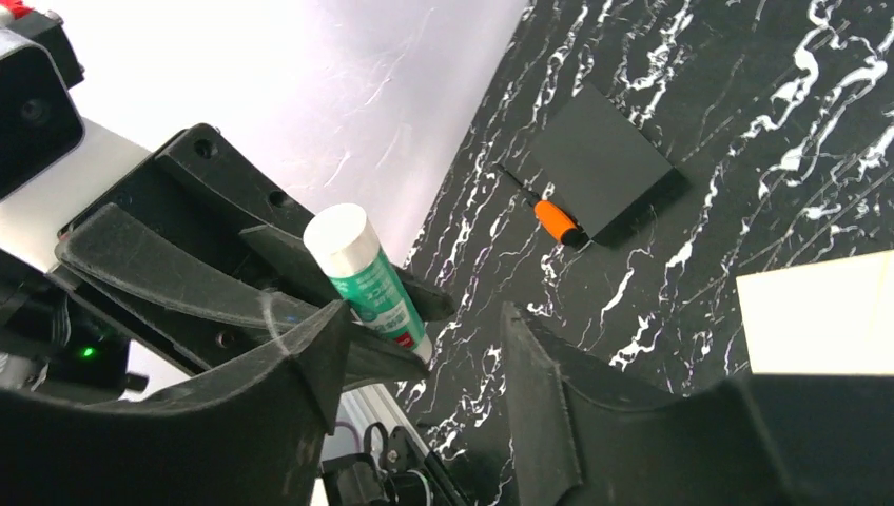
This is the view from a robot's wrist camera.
How much space is there between your fingertips and the glue stick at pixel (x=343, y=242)? Round it.
4 cm
